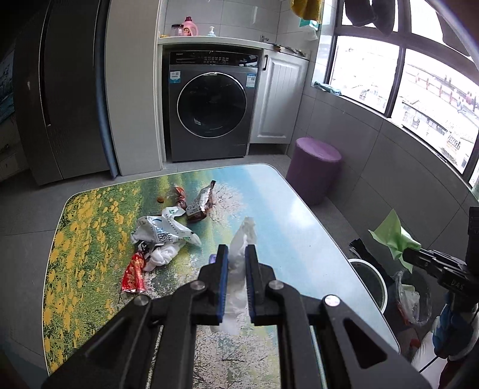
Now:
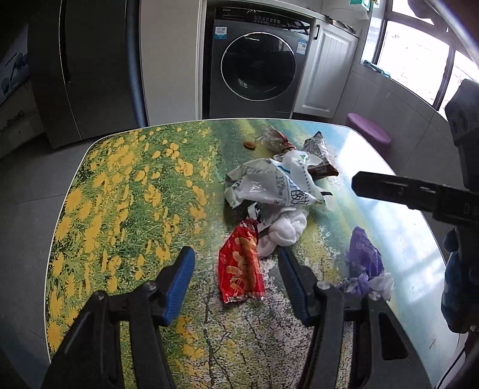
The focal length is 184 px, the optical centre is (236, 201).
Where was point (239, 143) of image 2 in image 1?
[155, 198]
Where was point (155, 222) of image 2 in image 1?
[101, 252]
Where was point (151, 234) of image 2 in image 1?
[99, 258]
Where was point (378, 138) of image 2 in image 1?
[326, 159]
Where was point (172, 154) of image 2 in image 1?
[114, 209]
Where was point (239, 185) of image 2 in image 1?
[135, 231]
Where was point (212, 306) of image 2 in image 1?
[122, 295]
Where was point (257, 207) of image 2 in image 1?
[143, 244]
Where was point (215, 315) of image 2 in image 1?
[123, 299]
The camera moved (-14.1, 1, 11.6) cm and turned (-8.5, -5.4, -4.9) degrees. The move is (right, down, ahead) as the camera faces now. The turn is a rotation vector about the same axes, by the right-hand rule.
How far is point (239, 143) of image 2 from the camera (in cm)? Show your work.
Match in image 1: (155, 198)
Lens distortion: too large to triangulate
Depth ≈ 26.3 cm
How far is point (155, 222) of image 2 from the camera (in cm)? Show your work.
Match in image 1: (101, 252)
Lens distortion: too large to triangulate
Depth ≈ 17.0 cm
